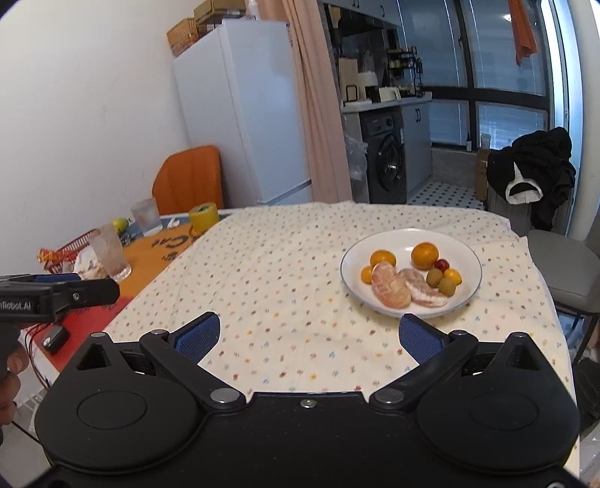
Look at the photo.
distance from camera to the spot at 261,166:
1.182 m
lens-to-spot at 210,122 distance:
1.186 m
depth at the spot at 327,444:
0.043 m
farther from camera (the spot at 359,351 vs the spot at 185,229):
the spot at 185,229
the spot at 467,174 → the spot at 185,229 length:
2.628 m
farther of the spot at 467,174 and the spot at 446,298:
the spot at 467,174
